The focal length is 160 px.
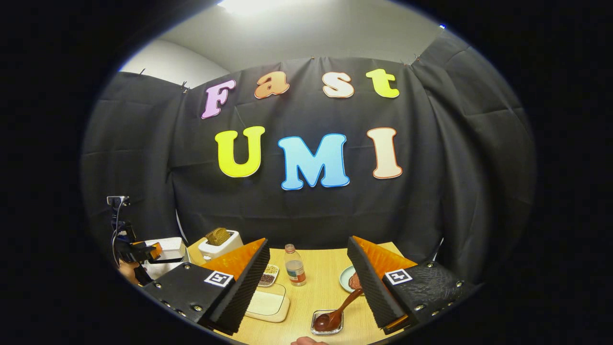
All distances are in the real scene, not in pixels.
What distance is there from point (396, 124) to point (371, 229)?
0.684 m

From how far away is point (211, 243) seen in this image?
482 millimetres

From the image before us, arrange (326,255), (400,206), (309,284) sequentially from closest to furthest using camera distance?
(309,284)
(326,255)
(400,206)

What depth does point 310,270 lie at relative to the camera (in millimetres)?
525

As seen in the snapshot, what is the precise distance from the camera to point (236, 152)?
2.597ft

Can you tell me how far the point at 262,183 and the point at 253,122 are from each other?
0.393 m

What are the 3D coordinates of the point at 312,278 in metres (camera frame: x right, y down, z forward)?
(0.017, 0.457, 0.469)

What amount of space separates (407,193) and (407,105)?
60.8 cm

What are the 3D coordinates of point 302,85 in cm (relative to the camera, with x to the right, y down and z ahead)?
(-3.1, -61.6, 77.4)

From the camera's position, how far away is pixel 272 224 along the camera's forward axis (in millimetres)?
782

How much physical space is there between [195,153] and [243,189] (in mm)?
453

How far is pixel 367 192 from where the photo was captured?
740mm

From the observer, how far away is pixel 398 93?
72.2 cm

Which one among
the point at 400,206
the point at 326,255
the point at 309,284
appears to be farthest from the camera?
the point at 400,206

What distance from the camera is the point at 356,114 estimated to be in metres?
0.750

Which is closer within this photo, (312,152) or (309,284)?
(309,284)

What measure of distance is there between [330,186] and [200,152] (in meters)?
0.834

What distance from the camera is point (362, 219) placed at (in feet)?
2.429

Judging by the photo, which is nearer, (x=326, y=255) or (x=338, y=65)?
(x=326, y=255)

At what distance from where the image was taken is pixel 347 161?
75.1 cm

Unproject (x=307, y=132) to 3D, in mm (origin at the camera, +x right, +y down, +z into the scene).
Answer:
(1, -255, 768)

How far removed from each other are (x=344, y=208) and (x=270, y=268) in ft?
1.592
